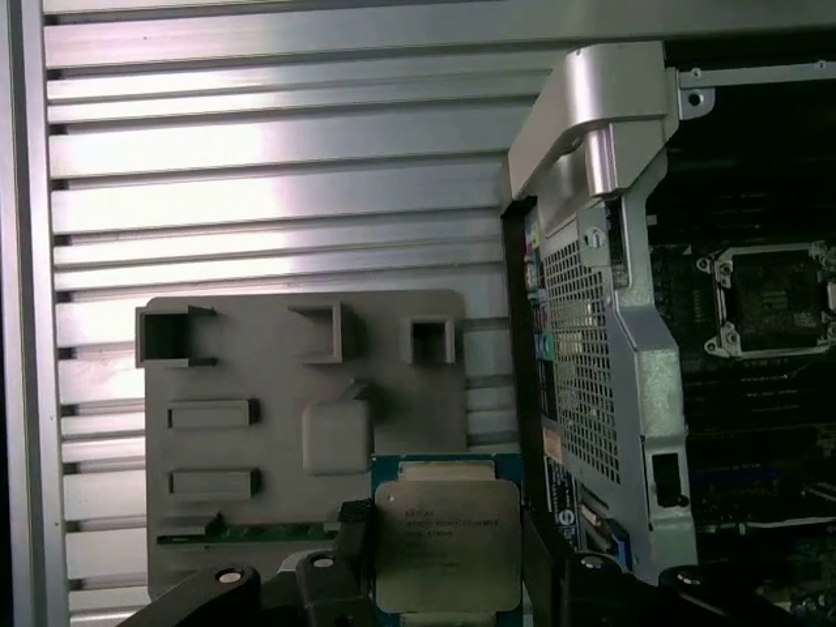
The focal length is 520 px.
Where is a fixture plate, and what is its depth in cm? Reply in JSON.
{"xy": [261, 392], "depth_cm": 35.4}
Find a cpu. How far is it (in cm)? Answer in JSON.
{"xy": [447, 541], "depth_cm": 14.9}
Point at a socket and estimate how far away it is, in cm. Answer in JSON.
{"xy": [771, 297], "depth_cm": 34.6}
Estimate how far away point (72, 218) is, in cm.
36.4
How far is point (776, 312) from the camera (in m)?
0.345
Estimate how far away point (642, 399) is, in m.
0.193
